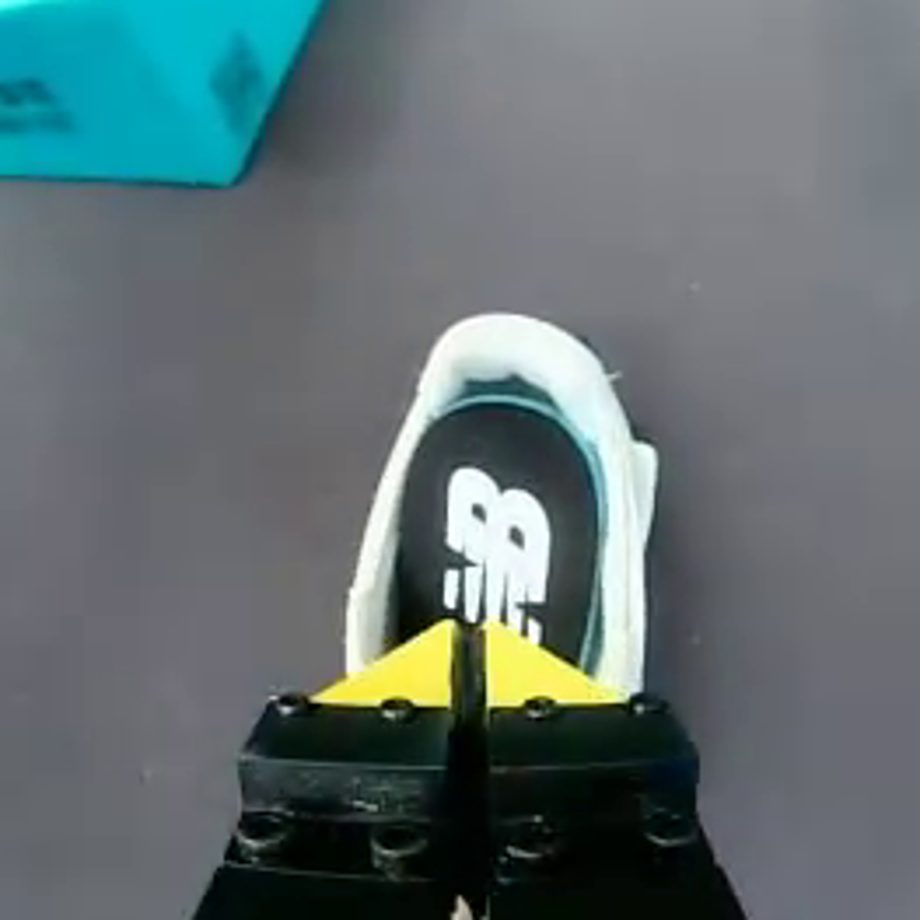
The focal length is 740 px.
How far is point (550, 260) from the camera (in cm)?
32.6
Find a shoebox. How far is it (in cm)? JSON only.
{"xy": [134, 75], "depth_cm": 28.7}
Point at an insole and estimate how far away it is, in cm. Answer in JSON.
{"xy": [501, 491], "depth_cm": 20.1}
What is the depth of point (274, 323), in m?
0.329
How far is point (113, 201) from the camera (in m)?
0.372
